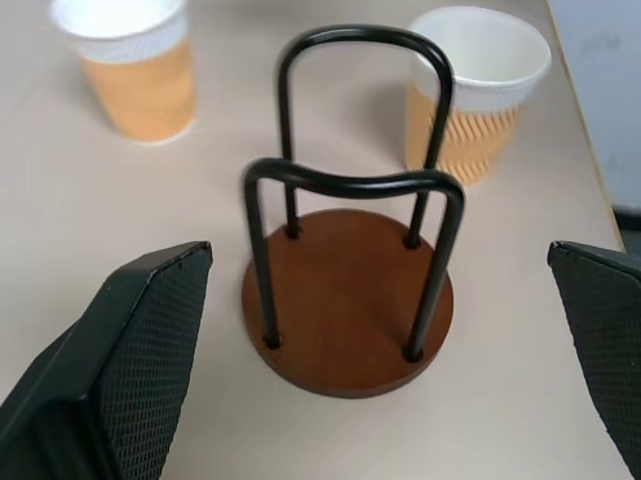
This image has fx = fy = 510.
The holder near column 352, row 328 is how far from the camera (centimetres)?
24 centimetres

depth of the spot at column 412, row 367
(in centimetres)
23 centimetres

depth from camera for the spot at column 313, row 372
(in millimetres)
231 millimetres

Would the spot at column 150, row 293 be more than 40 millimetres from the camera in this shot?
Yes

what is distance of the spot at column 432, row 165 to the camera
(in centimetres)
23 centimetres

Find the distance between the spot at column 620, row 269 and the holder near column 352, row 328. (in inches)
7 inches

